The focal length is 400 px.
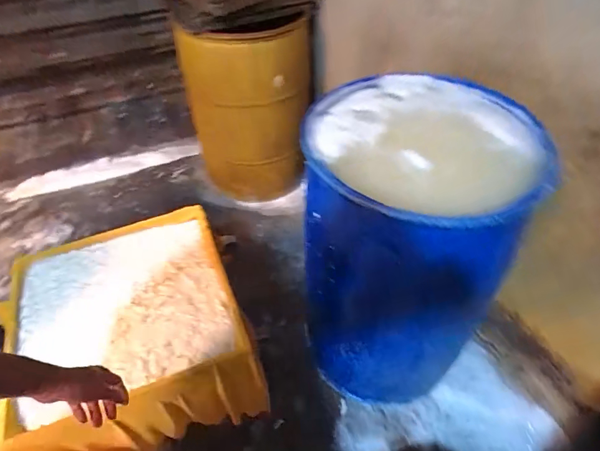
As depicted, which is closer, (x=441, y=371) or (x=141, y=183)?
(x=441, y=371)

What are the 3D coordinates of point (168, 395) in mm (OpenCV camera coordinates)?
(-321, 414, 964)

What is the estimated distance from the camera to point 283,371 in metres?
1.408

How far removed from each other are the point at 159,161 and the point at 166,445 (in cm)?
163.1

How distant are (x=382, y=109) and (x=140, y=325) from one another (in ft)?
2.742

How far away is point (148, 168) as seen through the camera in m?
2.372

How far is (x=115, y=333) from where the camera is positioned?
1.019 metres

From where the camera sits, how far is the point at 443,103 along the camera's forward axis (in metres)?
1.025

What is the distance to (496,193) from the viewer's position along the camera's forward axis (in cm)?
91.3

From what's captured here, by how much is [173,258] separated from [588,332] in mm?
1165

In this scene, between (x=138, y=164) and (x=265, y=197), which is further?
(x=138, y=164)

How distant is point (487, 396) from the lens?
1.421 meters

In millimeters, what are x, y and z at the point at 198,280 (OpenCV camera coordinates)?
(-288, 154, 1119)

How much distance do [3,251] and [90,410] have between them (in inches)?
66.47

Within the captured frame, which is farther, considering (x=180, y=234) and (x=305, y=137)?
(x=180, y=234)

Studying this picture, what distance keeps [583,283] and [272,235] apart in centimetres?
136.5

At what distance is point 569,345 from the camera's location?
1.128m

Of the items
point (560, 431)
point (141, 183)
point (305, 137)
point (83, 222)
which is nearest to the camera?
point (305, 137)

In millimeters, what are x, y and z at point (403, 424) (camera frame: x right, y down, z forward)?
(342, 658, 1310)

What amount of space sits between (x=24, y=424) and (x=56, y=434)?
9.3 centimetres

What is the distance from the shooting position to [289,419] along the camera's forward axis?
1.341 m

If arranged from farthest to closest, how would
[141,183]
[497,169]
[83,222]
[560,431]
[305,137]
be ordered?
[141,183] > [83,222] > [560,431] > [305,137] > [497,169]

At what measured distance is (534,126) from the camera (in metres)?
1.007
